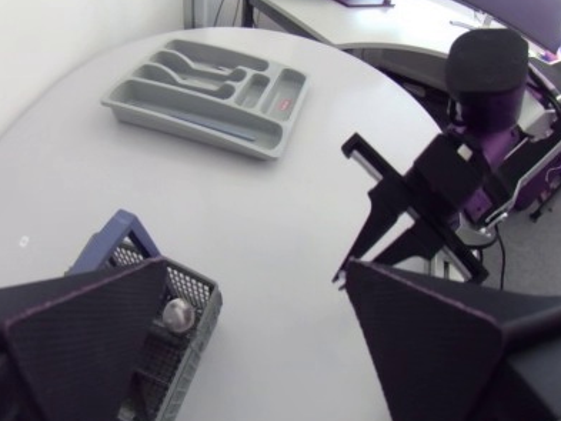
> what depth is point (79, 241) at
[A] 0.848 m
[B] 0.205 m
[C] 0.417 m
[C]
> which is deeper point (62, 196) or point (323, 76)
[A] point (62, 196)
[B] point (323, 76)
[B]
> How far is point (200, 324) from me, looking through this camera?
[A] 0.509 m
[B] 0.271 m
[B]
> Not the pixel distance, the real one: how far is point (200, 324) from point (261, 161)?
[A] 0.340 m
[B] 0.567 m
[A]
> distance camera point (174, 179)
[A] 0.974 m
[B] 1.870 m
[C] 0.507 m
[C]
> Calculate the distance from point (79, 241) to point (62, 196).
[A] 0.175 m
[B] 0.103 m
[B]
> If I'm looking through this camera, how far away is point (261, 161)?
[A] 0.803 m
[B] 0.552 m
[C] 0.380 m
[B]
